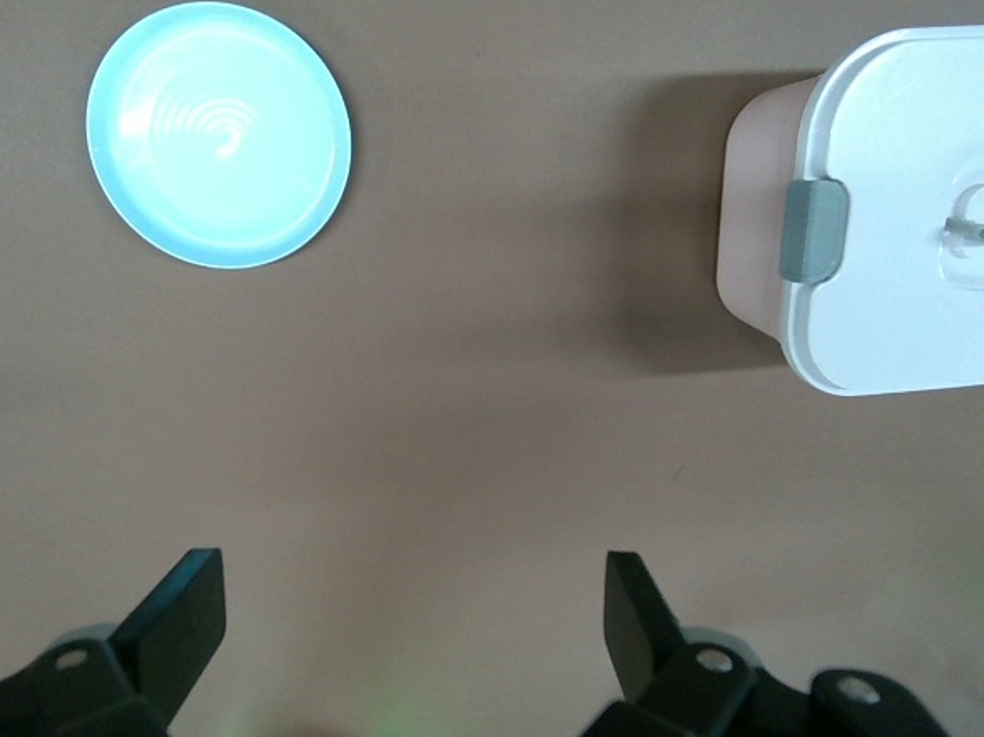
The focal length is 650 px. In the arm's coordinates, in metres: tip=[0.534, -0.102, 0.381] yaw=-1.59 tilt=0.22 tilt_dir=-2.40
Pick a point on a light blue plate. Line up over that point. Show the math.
Light blue plate: at (218, 136)
Going straight down, the gripper lands at: (369, 306)
Error right in the image ≈ -0.107 m
Error up in the image ≈ 0.136 m
Image right, in the arm's axes = (cos(yaw), sin(yaw)) = (cos(-1.59), sin(-1.59)) = (-0.019, -1.000)
Image up, in the arm's axes = (-sin(yaw), cos(yaw)) = (1.000, -0.019)
Move = error right × image right + error up × image up = -0.107 × (-0.019, -1.000) + 0.136 × (1.000, -0.019) = (0.138, 0.104) m
New position = tip + move = (0.534, -0.102) + (0.138, 0.104) = (0.672, 0.002) m
Distance to move = √(0.138² + 0.104²) = 0.173 m
Lined up already (within 0.02 m)? 0.173 ≥ 0.02, so no
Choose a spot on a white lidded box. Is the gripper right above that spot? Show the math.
White lidded box: at (892, 254)
Going straight down, the gripper lands at: (369, 306)
Error right in the image ≈ 0.338 m
Error up in the image ≈ 0.049 m
Image right, in the arm's axes = (cos(yaw), sin(yaw)) = (cos(-1.59), sin(-1.59)) = (-0.019, -1.000)
Image up, in the arm's axes = (-sin(yaw), cos(yaw)) = (1.000, -0.019)
Move = error right × image right + error up × image up = 0.338 × (-0.019, -1.000) + 0.049 × (1.000, -0.019) = (0.043, -0.339) m
New position = tip + move = (0.534, -0.102) + (0.043, -0.339) = (0.577, -0.441) m
Distance to move = √(0.043² + (-0.339)²) = 0.342 m
Lined up (within 0.02 m)? 0.342 ≥ 0.02, so no
